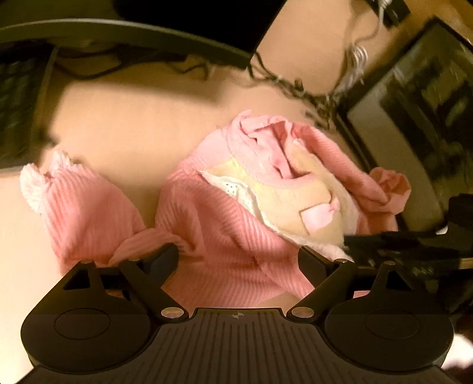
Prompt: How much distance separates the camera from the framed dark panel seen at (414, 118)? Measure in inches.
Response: 12.8

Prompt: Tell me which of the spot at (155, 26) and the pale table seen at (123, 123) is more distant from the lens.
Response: pale table seen at (123, 123)

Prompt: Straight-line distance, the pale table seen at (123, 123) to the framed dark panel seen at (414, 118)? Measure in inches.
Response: 19.9

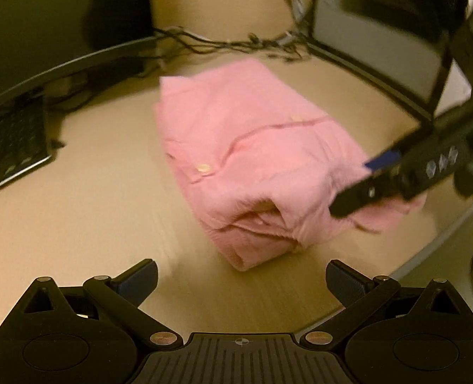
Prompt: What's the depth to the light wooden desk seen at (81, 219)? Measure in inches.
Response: 8.0

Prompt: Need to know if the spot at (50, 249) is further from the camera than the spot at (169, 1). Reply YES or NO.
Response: NO

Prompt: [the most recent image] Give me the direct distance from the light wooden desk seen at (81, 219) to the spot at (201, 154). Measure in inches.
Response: 4.9

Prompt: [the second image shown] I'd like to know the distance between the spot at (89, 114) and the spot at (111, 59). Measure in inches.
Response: 4.4

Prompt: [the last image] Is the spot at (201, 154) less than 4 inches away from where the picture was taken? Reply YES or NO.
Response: NO

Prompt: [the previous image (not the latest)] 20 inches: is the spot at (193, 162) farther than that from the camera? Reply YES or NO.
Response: NO

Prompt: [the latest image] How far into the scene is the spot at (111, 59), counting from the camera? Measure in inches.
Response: 10.9

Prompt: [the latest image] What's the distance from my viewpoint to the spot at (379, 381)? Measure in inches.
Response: 1.5

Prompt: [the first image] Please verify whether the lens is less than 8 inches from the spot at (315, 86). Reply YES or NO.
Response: NO

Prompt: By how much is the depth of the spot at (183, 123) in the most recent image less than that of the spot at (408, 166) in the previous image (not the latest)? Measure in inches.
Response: 3.1

